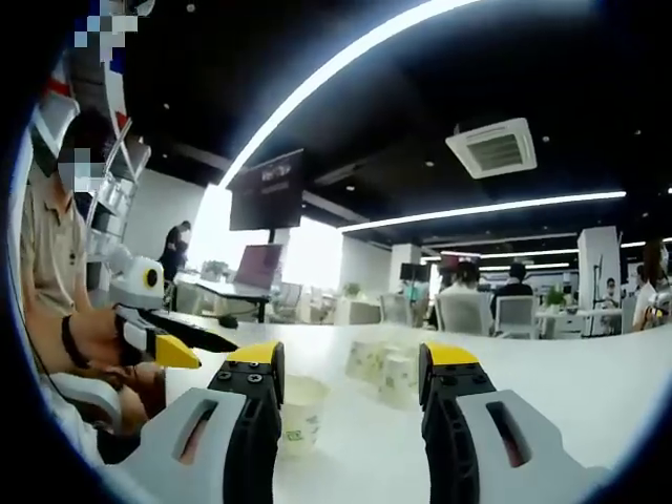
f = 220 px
| sensor-to-spot at [329, 110] distance | 2.47 m |
| the spot at [377, 187] z-depth | 4.21 m |
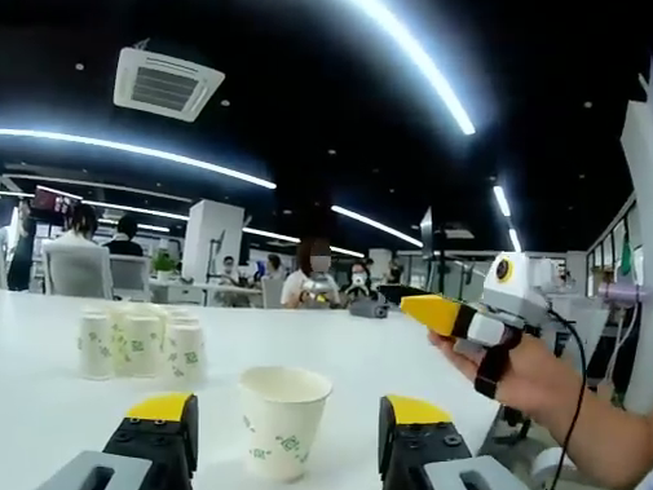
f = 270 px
| sensor-to-spot at [189, 378] distance | 0.30 m |
| the spot at [255, 255] z-depth | 5.31 m |
